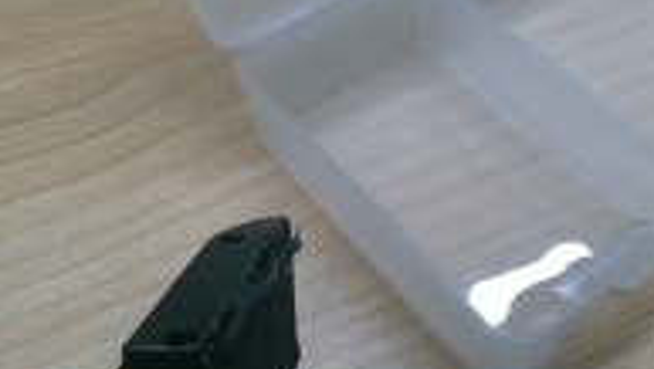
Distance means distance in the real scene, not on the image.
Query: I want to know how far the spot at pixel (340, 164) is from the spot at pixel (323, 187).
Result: Around 0.7 cm
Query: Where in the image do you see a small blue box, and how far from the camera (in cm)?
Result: I can't answer that: there isn't a small blue box in the photo.
